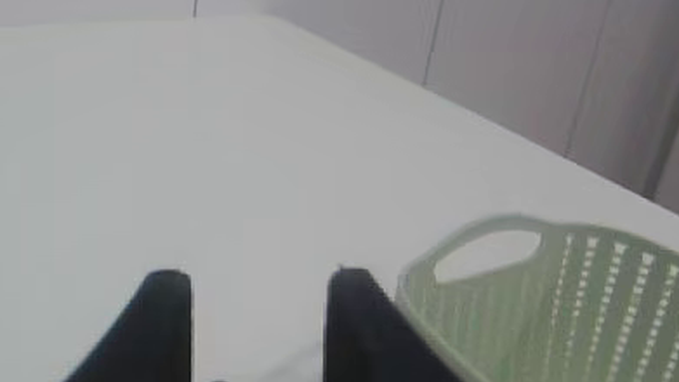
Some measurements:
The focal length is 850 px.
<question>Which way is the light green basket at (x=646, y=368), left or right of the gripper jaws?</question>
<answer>Right</answer>
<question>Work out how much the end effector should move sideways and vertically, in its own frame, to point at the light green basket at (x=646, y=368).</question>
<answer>17.7 centimetres right / 17.6 centimetres down</answer>
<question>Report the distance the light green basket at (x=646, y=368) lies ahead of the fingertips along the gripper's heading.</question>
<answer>21.9 centimetres</answer>
